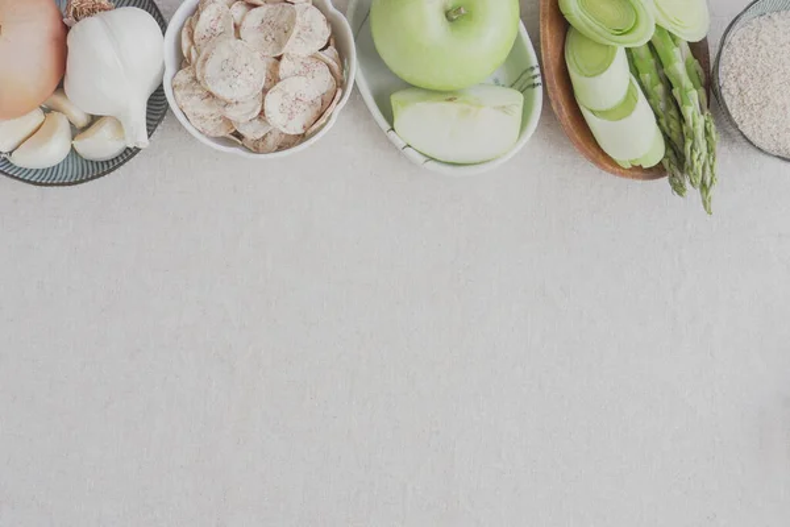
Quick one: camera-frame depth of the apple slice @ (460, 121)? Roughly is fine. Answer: 26 inches
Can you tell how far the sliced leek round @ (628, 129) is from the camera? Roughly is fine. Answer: 26 inches
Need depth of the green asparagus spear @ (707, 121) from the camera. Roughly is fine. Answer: 26 inches
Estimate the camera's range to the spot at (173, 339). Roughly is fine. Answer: 27 inches
